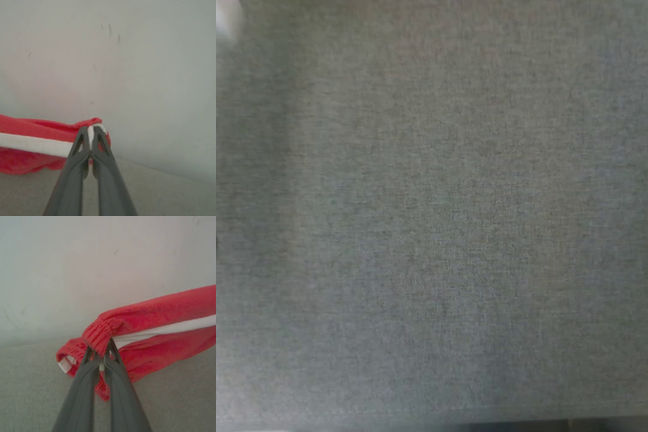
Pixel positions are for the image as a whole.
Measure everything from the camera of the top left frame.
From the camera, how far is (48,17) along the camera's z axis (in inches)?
10.36

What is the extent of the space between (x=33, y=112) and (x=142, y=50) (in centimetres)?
30.3

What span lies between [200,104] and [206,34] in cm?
12.5

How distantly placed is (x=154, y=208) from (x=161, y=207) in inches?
0.54

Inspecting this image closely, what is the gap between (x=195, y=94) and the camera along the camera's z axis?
305 millimetres

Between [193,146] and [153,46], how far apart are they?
24.8cm

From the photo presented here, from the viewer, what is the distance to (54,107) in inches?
15.06

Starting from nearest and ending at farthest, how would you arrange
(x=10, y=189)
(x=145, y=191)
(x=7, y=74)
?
1. (x=10, y=189)
2. (x=145, y=191)
3. (x=7, y=74)

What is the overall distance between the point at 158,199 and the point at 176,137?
14.3 centimetres

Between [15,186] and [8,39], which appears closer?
[15,186]

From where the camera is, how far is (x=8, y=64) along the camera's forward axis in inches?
13.00

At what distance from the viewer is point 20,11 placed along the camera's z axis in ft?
0.859

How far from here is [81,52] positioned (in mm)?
290

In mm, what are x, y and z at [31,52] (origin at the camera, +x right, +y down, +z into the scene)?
(-152, -110, 305)

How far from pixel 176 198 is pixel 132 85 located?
0.719 feet

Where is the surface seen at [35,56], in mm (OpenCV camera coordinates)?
(-146, -103, 309)

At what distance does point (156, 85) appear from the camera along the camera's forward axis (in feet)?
1.005

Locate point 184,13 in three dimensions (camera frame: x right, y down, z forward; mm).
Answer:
(106, -132, 235)

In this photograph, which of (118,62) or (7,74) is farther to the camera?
(7,74)

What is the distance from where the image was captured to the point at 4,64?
1.086ft

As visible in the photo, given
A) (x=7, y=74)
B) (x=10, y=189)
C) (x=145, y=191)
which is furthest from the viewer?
(x=7, y=74)

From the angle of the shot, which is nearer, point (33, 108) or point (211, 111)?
point (211, 111)

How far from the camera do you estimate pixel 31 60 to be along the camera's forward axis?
1.032 feet
